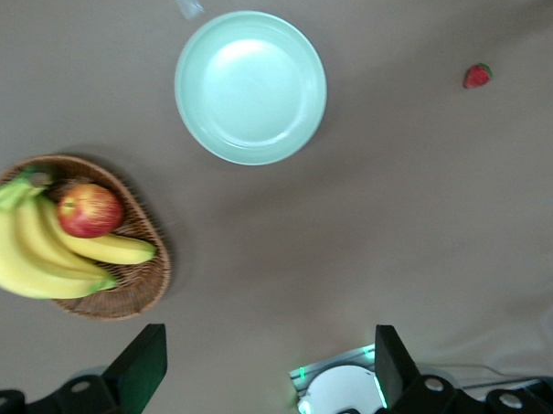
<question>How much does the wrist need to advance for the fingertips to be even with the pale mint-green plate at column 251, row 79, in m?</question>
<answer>0.337</answer>
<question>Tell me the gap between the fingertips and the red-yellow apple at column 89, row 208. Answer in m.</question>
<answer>0.399</answer>
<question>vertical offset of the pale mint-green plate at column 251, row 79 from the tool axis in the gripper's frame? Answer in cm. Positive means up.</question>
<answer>19.6</answer>
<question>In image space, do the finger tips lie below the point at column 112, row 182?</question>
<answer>yes</answer>
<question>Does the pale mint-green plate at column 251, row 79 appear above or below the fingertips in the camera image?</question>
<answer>above</answer>
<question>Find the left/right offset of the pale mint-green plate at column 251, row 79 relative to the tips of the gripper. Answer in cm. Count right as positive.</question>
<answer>-4.9</answer>
